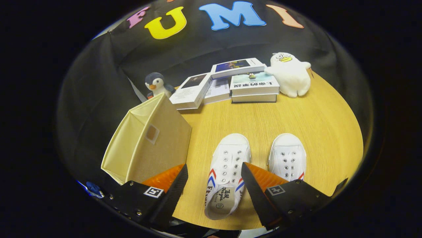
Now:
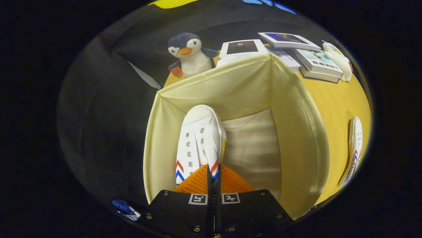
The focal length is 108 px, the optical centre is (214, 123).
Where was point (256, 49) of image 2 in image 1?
[198, 83]
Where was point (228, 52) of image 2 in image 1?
[183, 86]
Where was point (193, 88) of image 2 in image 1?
[138, 110]
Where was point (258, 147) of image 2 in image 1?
hidden
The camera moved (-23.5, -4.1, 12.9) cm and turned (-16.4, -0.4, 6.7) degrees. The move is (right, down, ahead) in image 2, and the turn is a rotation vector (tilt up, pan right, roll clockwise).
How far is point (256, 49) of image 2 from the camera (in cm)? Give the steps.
Same point in image 1: (198, 83)
Lens distortion: too large to triangulate
Depth ~ 25.2 cm
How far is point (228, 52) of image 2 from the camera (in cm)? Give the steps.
Same point in image 1: (183, 86)
Lens distortion: too large to triangulate
Depth ~ 29.1 cm
